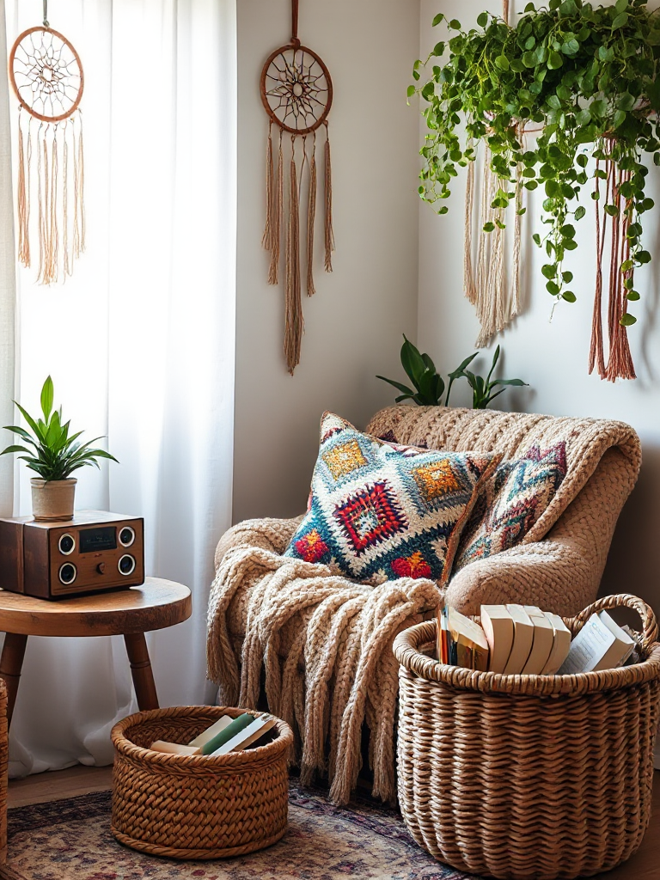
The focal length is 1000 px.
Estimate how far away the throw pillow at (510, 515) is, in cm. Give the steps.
Opposite edges: (545, 448), (457, 571)
True size ≈ 33.8 cm
Apparent size = √((545 - 457)² + (571 - 448)²) = 151 px
Depth = focal length × true size / apparent size = 1000 × 33.8 / 151 = 223.8 cm
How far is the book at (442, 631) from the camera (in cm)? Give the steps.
Opposite edges: (444, 606), (443, 664)
True size ≈ 9.8 cm
Apparent size = √((444 - 443)² + (664 - 606)²) = 58 px
Depth = focal length × true size / apparent size = 1000 × 9.8 / 58 = 169.0 cm
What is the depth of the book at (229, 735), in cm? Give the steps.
Opposite edges: (201, 753), (252, 714)
True size ≈ 12.1 cm
Apparent size = √((252 - 201)² + (753 - 714)²) = 64 px
Depth = focal length × true size / apparent size = 1000 × 12.1 / 64 = 189.1 cm
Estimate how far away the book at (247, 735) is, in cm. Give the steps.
Opposite edges: (217, 755), (269, 714)
True size ≈ 12.4 cm
Apparent size = √((269 - 217)² + (755 - 714)²) = 66 px
Depth = focal length × true size / apparent size = 1000 × 12.4 / 66 = 187.9 cm
